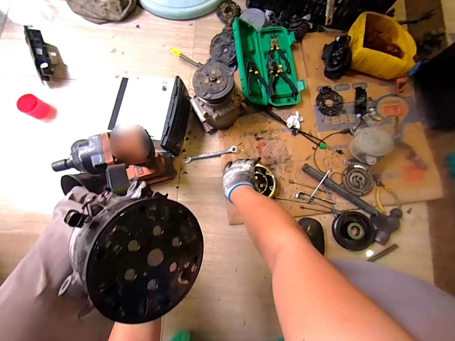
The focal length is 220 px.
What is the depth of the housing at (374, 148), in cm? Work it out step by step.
Edge pixels: (349, 145), (394, 145)
Actual span parallel to the image plane ~ 14.2 cm
Span in pixels = 394 - 349 = 45 px
Depth = focal length * actual span / span in pixels = 220 * 14.2 / 45 = 69.4 cm
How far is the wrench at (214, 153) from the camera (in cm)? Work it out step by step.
Edge pixels: (184, 160), (237, 148)
Actual span parallel to the image plane ~ 17.5 cm
Span in pixels = sqrt((237 - 184)**2 + (160 - 148)**2) = 54 px
Depth = focal length * actual span / span in pixels = 220 * 17.5 / 54 = 71.3 cm
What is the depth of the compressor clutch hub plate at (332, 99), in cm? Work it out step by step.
Edge pixels: (329, 86), (329, 116)
Actual span parallel to the image plane ~ 10.1 cm
Span in pixels = 116 - 86 = 30 px
Depth = focal length * actual span / span in pixels = 220 * 10.1 / 30 = 74.1 cm
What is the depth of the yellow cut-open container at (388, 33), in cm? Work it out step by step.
Edge pixels: (349, 45), (416, 45)
Actual span parallel to the image plane ~ 22.6 cm
Span in pixels = 416 - 349 = 67 px
Depth = focal length * actual span / span in pixels = 220 * 22.6 / 67 = 74.2 cm
